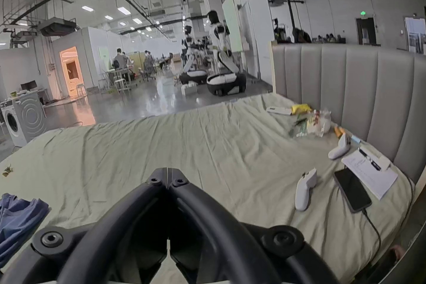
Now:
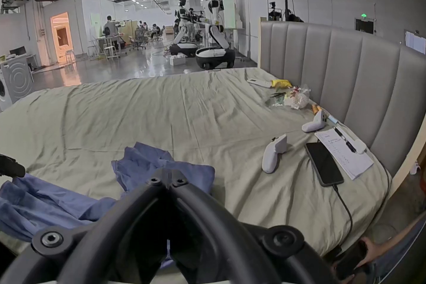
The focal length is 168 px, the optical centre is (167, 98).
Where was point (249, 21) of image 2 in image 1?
[256, 42]
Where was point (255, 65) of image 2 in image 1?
[269, 88]
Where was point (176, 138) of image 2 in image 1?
[205, 185]
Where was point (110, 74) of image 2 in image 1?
[122, 107]
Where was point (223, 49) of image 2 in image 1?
[233, 74]
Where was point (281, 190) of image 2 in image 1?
[315, 227]
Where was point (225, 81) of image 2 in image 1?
[245, 112]
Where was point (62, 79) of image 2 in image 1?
[74, 113]
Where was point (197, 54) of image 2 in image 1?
[208, 82]
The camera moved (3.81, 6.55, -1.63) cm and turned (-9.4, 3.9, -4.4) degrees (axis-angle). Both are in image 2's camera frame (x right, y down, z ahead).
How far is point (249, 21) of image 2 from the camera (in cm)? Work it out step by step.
In image 1: (256, 42)
Lens distortion: too large to triangulate
Depth by eye ≈ 303.6 cm
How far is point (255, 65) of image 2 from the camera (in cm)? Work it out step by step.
In image 1: (269, 88)
Lens distortion: too large to triangulate
Depth by eye ≈ 293.7 cm
